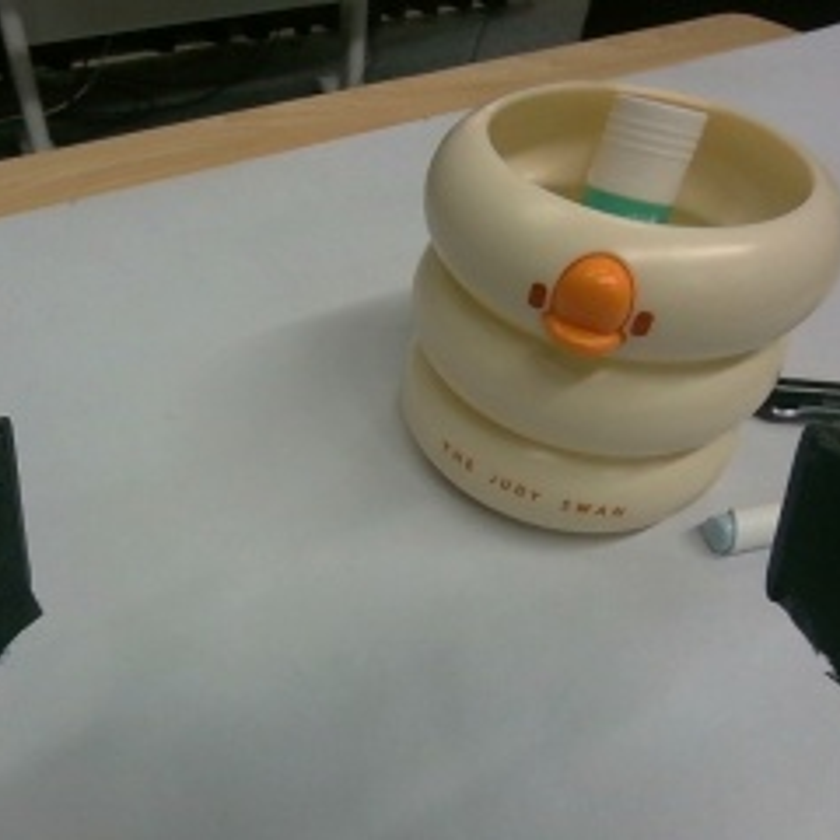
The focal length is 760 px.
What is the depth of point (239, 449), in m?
0.25
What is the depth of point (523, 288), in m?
0.17
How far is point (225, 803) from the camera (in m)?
0.17
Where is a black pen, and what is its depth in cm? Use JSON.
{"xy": [806, 400], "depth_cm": 25.7}
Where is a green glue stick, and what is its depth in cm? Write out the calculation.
Pixel: (652, 131)
Edges: (599, 141), (684, 173)
Size in the image = sqrt((684 - 599)**2 + (173 - 141)**2) = 91 px
Real size ~ 2.5 cm
Depth = focal length * real size / size in the image = 760 * 2.5 / 91 = 20.9 cm
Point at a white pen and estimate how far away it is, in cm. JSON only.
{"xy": [740, 530], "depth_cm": 21.4}
